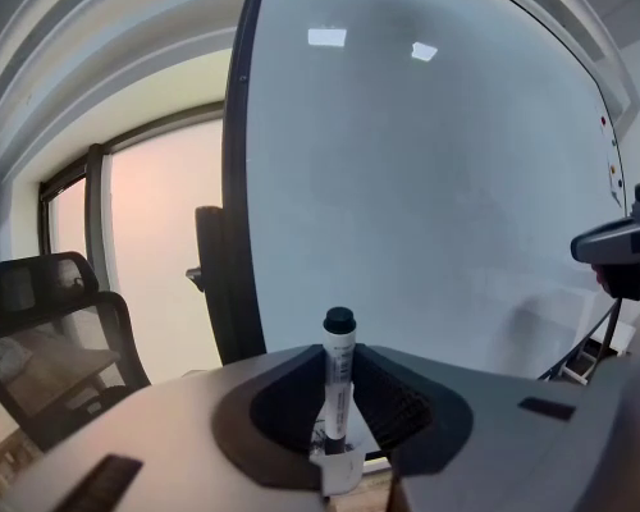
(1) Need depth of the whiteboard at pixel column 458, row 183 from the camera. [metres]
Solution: 0.146 m
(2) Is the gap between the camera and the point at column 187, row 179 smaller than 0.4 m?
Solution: no
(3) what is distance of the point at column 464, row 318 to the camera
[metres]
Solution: 0.163 m
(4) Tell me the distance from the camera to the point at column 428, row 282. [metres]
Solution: 0.156 m
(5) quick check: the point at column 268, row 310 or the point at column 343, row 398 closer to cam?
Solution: the point at column 343, row 398
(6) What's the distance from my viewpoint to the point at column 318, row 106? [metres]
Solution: 0.134 m
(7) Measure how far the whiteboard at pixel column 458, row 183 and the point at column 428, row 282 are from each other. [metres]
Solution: 0.097 m
